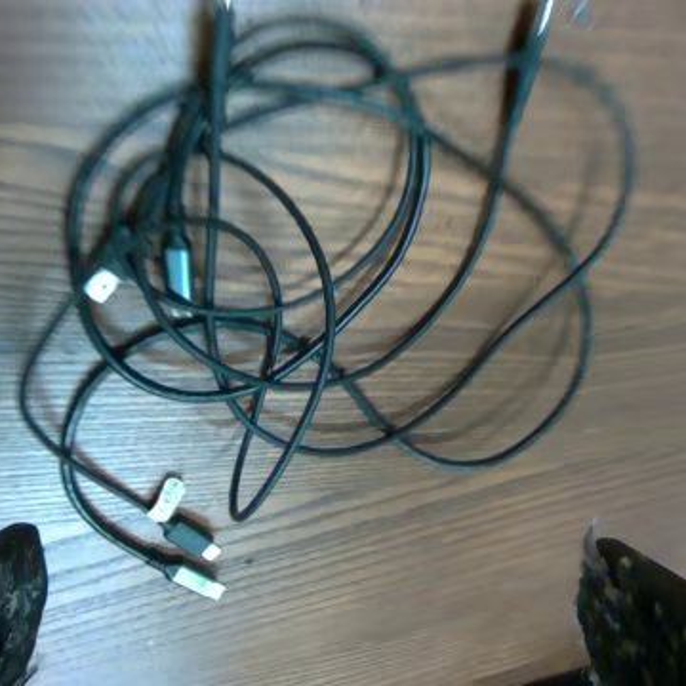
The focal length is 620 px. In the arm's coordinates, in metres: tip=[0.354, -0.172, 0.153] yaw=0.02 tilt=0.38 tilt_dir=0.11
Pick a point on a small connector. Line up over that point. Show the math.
Small connector: pixel (187, 536)
Where the gripper would land: (163, 268)
Offset right in the image ≈ -0.001 m
Offset up in the image ≈ -0.132 m
Image right, in the arm's axes = (cos(yaw), sin(yaw)) = (cos(0.02), sin(0.02)) = (1.000, 0.020)
Image up, in the arm's axes = (-sin(yaw), cos(yaw)) = (-0.020, 1.000)
Move = offset right * image right + offset up * image up = -0.001 * (1.000, 0.020) + (-0.132) * (-0.020, 1.000) = (0.002, -0.132) m
Target = tip + move = (0.354, -0.172) + (0.002, -0.132) = (0.356, -0.304) m
Distance to move = sqrt(0.002^2 + (-0.132)^2) = 0.132 m
Lined up before moving (within 0.02 m)? 0.132 >= 0.02, so no
